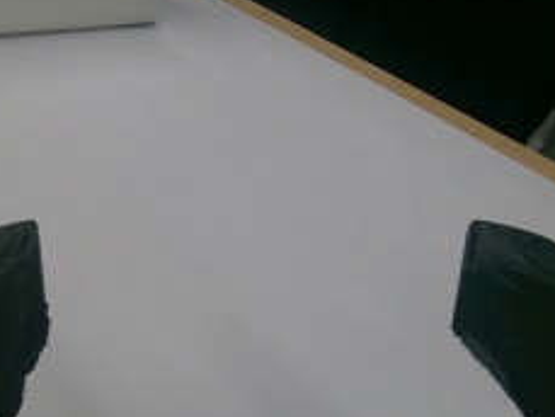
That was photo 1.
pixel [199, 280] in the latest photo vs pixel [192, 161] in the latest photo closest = pixel [199, 280] in the latest photo
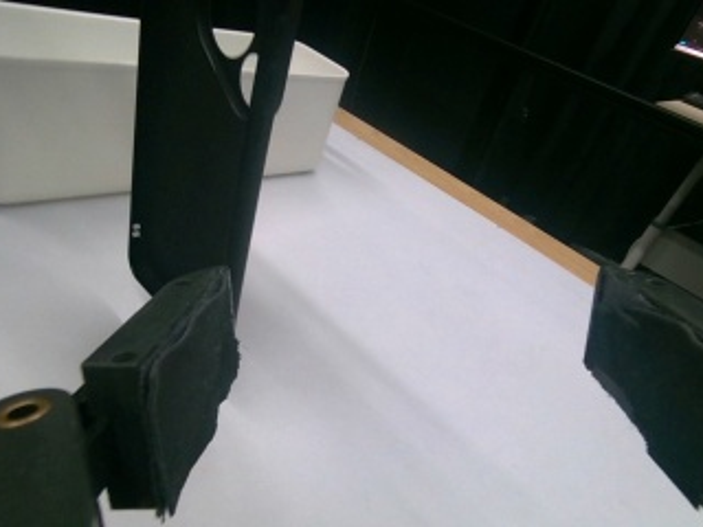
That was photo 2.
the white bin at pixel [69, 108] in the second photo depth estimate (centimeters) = 28.2
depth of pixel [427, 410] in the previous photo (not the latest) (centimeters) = 20.4
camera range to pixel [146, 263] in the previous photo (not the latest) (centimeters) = 21.4
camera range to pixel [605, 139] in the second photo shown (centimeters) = 183.5
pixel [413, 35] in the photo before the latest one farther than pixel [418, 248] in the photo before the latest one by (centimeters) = 135.5
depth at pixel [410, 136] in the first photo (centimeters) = 39.6
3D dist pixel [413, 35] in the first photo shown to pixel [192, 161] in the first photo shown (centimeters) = 151.0
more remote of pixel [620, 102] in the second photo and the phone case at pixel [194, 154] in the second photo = pixel [620, 102] in the second photo
